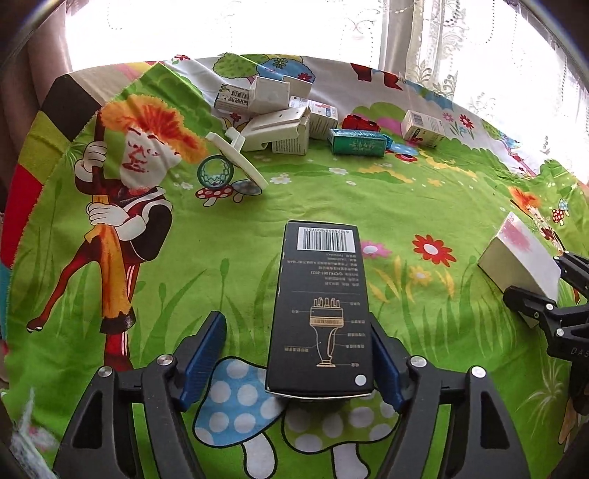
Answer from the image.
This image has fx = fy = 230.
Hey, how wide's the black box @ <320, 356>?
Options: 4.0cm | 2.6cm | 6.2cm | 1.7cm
4.0cm
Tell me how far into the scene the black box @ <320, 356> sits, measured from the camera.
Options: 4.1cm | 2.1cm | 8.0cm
8.0cm
